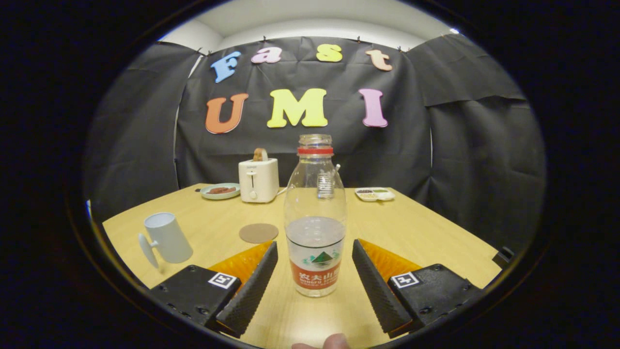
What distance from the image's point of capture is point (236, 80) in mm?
802

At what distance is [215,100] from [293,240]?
1.203m

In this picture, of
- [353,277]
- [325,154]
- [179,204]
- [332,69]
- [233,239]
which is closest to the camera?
[325,154]

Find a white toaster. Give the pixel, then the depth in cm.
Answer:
(258, 180), 54.8 cm

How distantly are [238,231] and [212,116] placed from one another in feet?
3.121

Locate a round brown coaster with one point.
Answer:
(258, 233)

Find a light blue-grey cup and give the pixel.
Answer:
(166, 237)

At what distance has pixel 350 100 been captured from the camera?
80.6 centimetres

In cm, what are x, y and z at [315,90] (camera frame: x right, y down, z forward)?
(0.4, -61.2, 80.4)

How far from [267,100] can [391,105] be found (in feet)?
2.517

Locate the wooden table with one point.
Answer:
(426, 227)

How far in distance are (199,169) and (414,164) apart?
4.720ft

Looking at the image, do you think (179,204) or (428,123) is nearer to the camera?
(179,204)

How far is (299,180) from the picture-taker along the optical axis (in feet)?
0.487

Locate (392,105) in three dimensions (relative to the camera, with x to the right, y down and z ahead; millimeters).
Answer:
(484, -535, 800)

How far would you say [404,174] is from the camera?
34.06 inches

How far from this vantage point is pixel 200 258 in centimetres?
24.7

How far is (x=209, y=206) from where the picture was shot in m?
0.495

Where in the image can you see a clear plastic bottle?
(316,217)

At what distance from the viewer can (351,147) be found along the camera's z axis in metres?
0.845

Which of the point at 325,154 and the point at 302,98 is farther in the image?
the point at 302,98

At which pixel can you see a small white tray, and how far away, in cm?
[375, 194], 60.5 cm

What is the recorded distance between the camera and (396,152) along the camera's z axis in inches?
33.32
